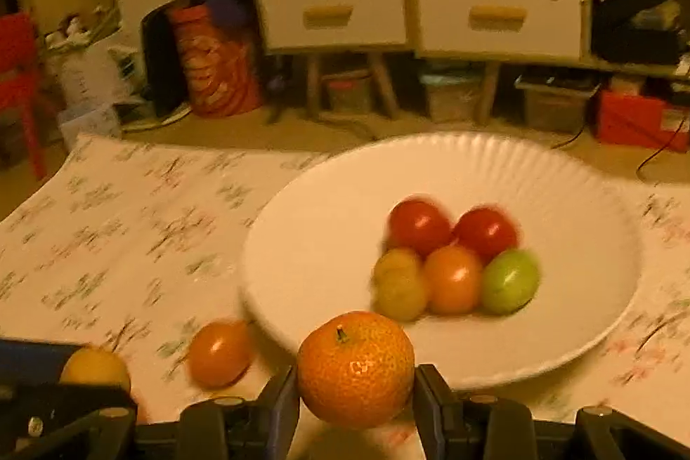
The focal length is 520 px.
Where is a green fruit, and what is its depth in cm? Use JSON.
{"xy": [513, 272], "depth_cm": 23.8}
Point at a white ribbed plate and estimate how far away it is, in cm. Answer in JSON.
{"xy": [314, 244], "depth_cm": 29.5}
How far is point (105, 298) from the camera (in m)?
0.314
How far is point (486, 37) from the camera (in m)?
1.033
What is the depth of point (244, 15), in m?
1.267
